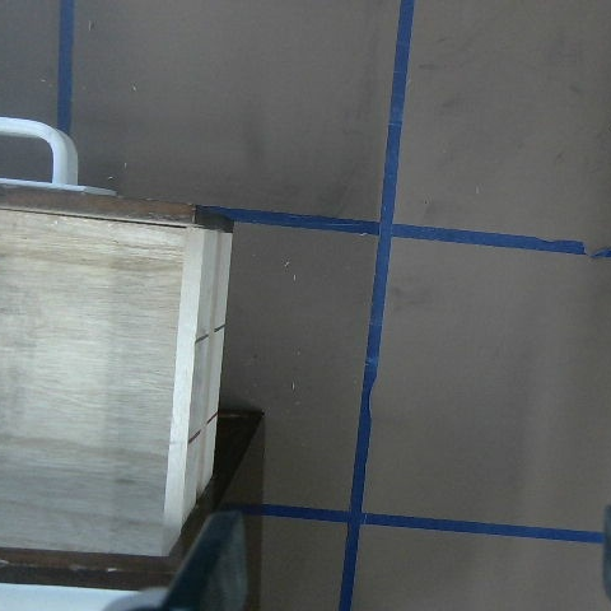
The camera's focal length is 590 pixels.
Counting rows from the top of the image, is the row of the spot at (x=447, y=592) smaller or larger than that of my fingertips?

Larger.

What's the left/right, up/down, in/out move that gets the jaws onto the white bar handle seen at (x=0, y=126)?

19.9 centimetres to the left; 13.3 centimetres up; 14.4 centimetres forward.

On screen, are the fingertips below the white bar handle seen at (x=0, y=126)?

Yes.

